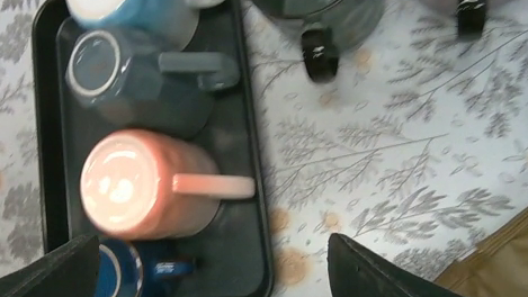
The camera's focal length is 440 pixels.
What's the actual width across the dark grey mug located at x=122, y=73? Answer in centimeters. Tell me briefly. The dark grey mug located at x=122, y=73: about 6.8 cm.
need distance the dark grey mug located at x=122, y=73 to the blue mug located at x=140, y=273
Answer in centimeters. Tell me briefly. 15.2 cm or so.
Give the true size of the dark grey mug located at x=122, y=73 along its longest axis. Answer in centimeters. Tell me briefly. around 12.5 cm
